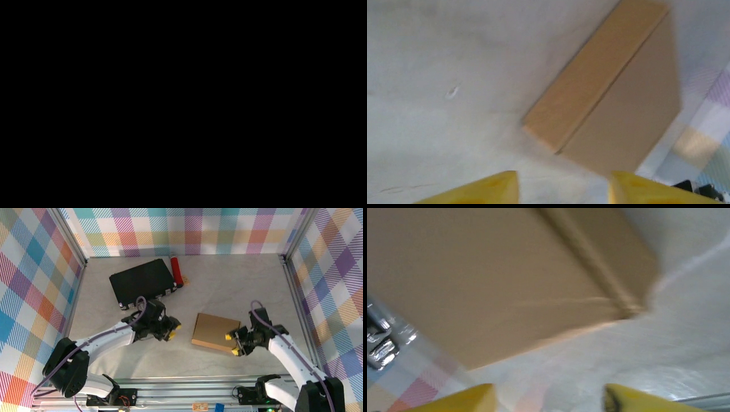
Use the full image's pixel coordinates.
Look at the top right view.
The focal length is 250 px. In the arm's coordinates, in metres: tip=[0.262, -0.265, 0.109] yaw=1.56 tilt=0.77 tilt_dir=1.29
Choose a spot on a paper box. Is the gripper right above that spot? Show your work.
Paper box: at (609, 91)
Spot straight below the gripper: (460, 86)
Offset right in the picture ≈ 0.087 m
Offset up in the picture ≈ -0.023 m
Picture right, in the arm's axes = (cos(yaw), sin(yaw)) = (cos(1.56), sin(1.56)) = (0.011, 1.000)
Picture up, in the arm's axes = (-sin(yaw), cos(yaw)) = (-1.000, 0.011)
Move = offset right × picture right + offset up × picture up = 0.087 × (0.011, 1.000) + (-0.023) × (-1.000, 0.011) = (0.024, 0.087) m
Goal = tip + move = (0.262, -0.265) + (0.024, 0.087) = (0.286, -0.178) m
Distance to move = √(0.024² + 0.087²) = 0.090 m
Lined up (within 0.02 m)? 0.090 ≥ 0.02, so no
